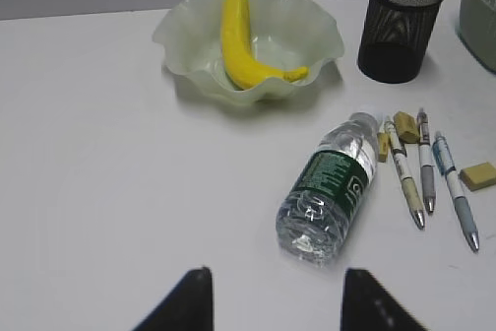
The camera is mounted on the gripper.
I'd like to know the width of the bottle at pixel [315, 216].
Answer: 5.4 cm
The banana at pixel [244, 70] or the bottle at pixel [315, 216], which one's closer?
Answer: the bottle
